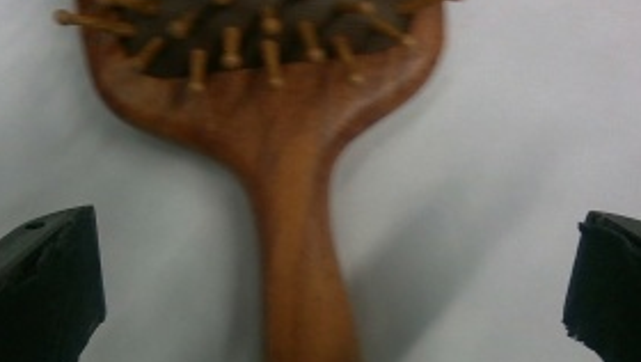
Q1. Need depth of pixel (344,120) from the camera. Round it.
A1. It's about 0.10 metres away.

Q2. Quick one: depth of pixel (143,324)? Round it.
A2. Approximately 0.12 metres.

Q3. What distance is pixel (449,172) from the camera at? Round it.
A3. 0.13 metres.

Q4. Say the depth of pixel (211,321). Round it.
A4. About 0.12 metres from the camera.

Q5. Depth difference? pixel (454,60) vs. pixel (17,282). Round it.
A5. By about 0.07 metres.

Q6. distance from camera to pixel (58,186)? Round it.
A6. That's 0.12 metres.

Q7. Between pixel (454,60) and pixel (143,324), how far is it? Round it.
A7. That's roughly 0.10 metres.

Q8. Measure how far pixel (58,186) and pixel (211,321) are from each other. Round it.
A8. Around 0.05 metres, point to point.

